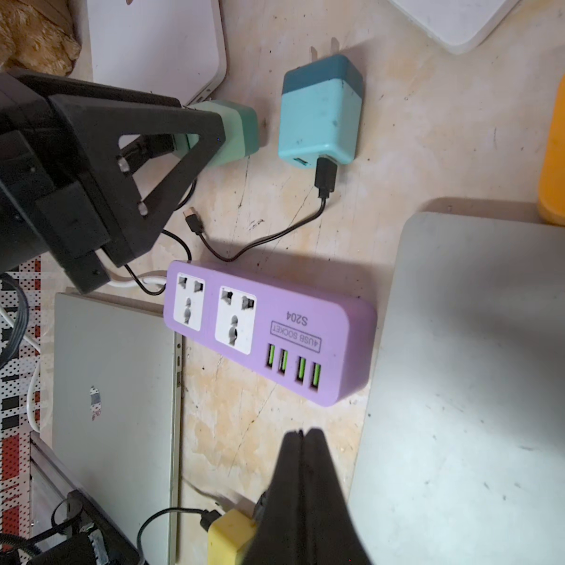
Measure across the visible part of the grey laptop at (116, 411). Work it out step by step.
True span ≈ 21.7 cm
Edge pixels: (114, 523), (119, 305)
Apparent span = sqrt((119 - 114)^2 + (523 - 305)^2) = 218 px
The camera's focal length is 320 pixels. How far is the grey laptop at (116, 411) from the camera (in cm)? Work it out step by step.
Distance from the camera = focal length * true span / apparent span = 320 * 21.7 / 218 = 31.9 cm
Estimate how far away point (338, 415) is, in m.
0.186
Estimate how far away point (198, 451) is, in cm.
26.7
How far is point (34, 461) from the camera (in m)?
0.549
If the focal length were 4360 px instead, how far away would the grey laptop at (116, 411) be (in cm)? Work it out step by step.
Distance from the camera = focal length * true span / apparent span = 4360 * 21.7 / 218 = 434.0 cm
